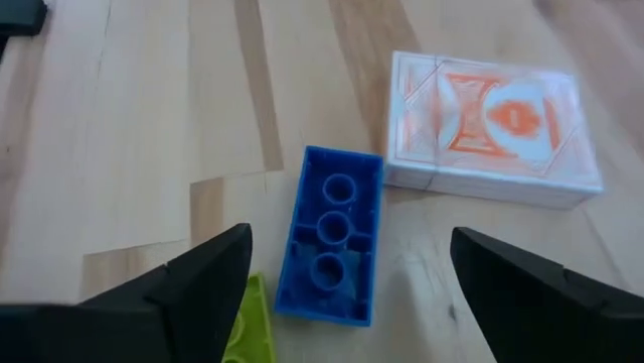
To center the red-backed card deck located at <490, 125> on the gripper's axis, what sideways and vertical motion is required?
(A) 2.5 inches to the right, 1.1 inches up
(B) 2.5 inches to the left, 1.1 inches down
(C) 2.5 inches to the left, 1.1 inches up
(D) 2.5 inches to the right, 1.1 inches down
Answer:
A
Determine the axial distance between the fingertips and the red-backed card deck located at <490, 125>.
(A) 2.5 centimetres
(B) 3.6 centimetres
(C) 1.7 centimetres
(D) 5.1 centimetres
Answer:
D
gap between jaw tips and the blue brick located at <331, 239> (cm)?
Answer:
1.6 centimetres.
